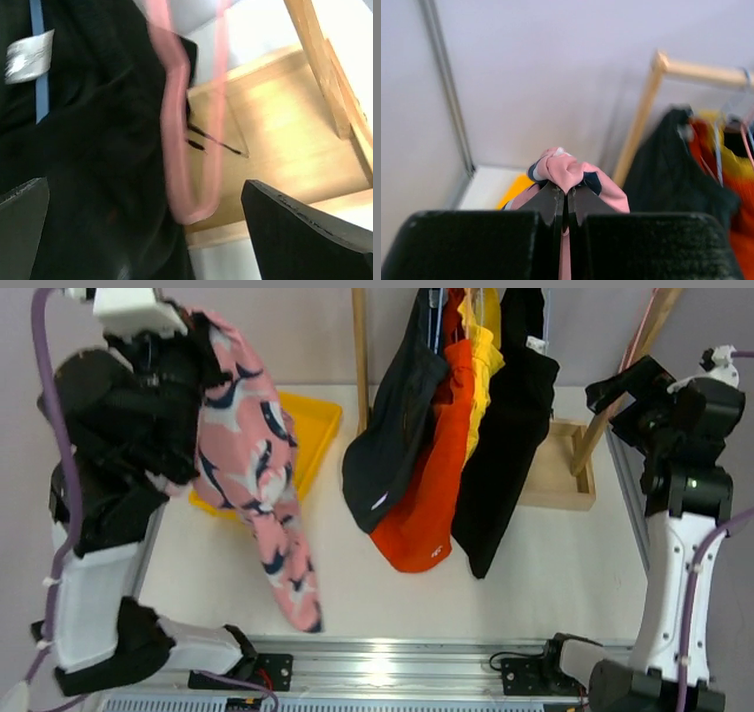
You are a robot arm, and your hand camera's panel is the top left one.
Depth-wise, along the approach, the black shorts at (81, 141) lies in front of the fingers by 7.2 cm.
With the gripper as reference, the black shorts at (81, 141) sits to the left.
